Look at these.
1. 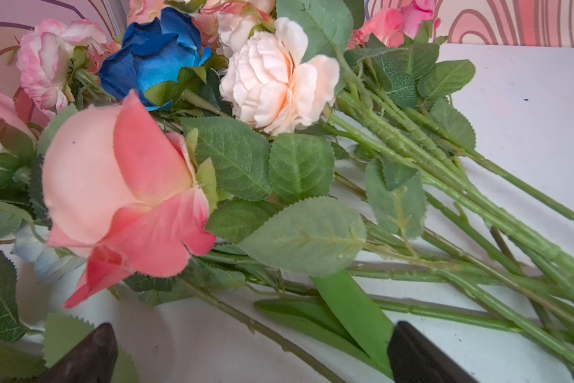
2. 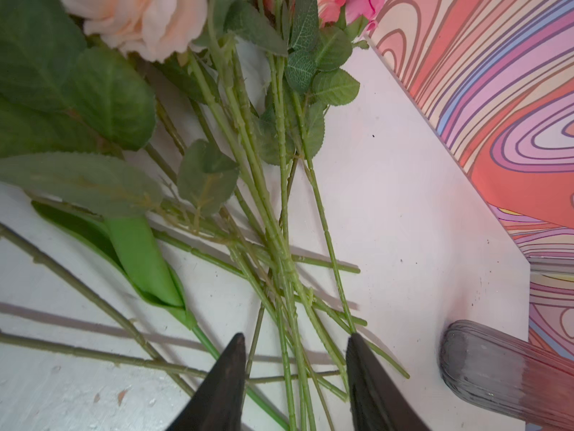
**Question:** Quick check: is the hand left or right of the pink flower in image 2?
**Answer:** right

